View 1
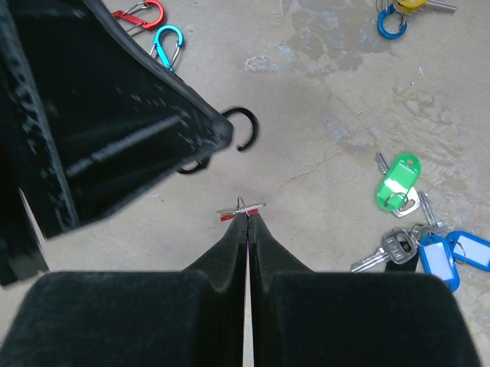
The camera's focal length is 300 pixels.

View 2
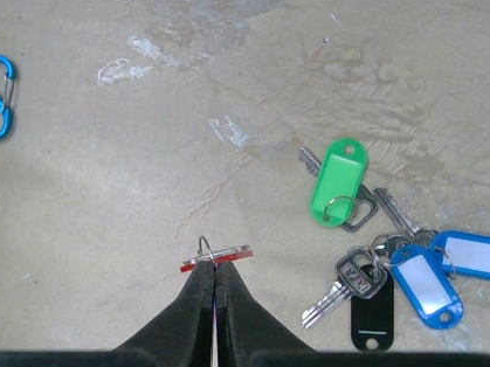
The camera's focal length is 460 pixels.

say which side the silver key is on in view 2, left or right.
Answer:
right
